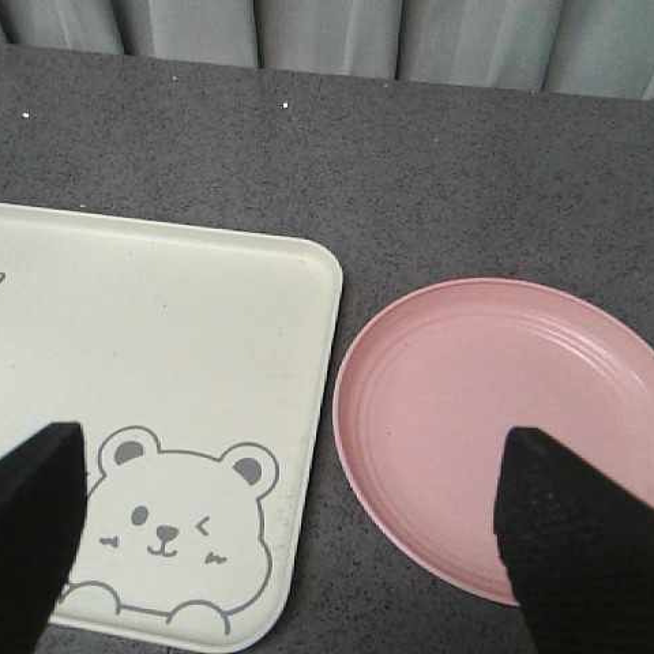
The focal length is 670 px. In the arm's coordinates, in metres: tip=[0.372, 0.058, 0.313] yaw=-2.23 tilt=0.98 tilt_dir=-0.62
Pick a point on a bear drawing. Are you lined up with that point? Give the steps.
Bear drawing: at (172, 544)
Where the gripper would land if lowered straight down: below the image
Gap right in the image ≈ -0.074 m
Gap up in the image ≈ 0.058 m
Image right, in the arm's axes = (cos(yaw), sin(yaw)) = (cos(-2.23), sin(-2.23)) = (-0.612, -0.790)
Image up, in the arm's axes = (-sin(yaw), cos(yaw)) = (0.790, -0.612)
Move = gap right × image right + gap up × image up = -0.074 × (-0.612, -0.790) + 0.058 × (0.790, -0.612) = (0.091, 0.023) m
Goal = tip + move = (0.372, 0.058) + (0.091, 0.023) = (0.463, 0.081) m
Distance to move = √(0.091² + 0.023²) = 0.094 m
Lined up (within 0.02 m)? 0.094 ≥ 0.02, so no
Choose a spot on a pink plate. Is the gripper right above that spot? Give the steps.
Pink plate: at (469, 360)
Where the gripper would land if lowered straight down: below the image
Gap right in the image ≈ 0.100 m
Gap up in the image ≈ 0.171 m
Image right, in the arm's axes = (cos(yaw), sin(yaw)) = (cos(-2.23), sin(-2.23)) = (-0.612, -0.790)
Image up, in the arm's axes = (-sin(yaw), cos(yaw)) = (0.790, -0.612)
Move = gap right × image right + gap up × image up = 0.100 × (-0.612, -0.790) + 0.171 × (0.790, -0.612) = (0.074, -0.184) m
Goal = tip + move = (0.372, 0.058) + (0.074, -0.184) = (0.446, -0.126) m
Distance to move = √(0.074² + (-0.184)²) = 0.198 m
Lined up (within 0.02 m)? 0.198 ≥ 0.02, so no
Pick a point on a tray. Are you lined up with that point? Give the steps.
Tray: at (179, 339)
Where the gripper would land if lowered straight down: below the image
Gap right in the image ≈ -0.084 m
Gap up in the image ≈ 0.189 m
Image right, in the arm's axes = (cos(yaw), sin(yaw)) = (cos(-2.23), sin(-2.23)) = (-0.612, -0.790)
Image up, in the arm's axes = (-sin(yaw), cos(yaw)) = (0.790, -0.612)
Move = gap right × image right + gap up × image up = -0.084 × (-0.612, -0.790) + 0.189 × (0.790, -0.612) = (0.201, -0.049) m
Goal = tip + move = (0.372, 0.058) + (0.201, -0.049) = (0.573, 0.009) m
Distance to move = √(0.201² + (-0.049)²) = 0.207 m
Lined up (within 0.02 m)? 0.207 ≥ 0.02, so no
